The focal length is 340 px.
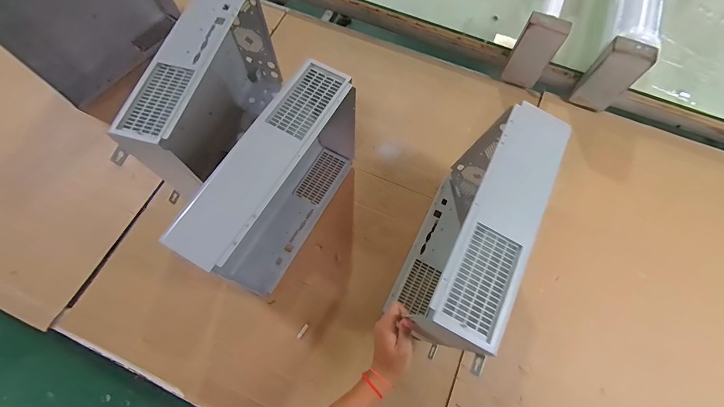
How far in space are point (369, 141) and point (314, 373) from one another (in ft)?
1.92

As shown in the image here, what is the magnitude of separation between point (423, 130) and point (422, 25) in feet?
1.16

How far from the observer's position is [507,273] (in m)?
0.50

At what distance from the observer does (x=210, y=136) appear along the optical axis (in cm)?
92.3

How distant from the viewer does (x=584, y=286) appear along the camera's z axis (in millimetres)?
784

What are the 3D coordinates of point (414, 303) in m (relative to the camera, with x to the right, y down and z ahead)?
(0.118, 0.227, 0.763)

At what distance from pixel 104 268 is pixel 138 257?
0.08 m

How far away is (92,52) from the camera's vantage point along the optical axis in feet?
3.28

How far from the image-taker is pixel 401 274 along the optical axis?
31.17 inches

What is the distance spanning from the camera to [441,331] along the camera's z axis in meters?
0.54

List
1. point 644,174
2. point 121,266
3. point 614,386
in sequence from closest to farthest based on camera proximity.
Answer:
point 614,386
point 121,266
point 644,174

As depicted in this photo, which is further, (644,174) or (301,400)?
(644,174)

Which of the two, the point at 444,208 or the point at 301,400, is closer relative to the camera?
the point at 301,400

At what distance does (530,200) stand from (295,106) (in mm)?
433

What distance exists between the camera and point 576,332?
75.2 centimetres

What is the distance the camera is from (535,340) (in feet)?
2.48

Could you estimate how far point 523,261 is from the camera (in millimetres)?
504

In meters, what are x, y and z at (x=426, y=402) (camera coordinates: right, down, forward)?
(0.136, 0.418, 0.709)

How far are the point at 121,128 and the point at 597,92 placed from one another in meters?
1.10

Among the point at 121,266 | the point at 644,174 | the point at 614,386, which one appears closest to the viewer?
the point at 614,386

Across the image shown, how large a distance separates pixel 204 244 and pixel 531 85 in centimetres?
94.9

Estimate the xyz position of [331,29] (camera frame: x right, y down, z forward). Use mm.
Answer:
(-100, -571, 1105)

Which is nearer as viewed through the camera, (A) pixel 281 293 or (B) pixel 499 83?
(A) pixel 281 293
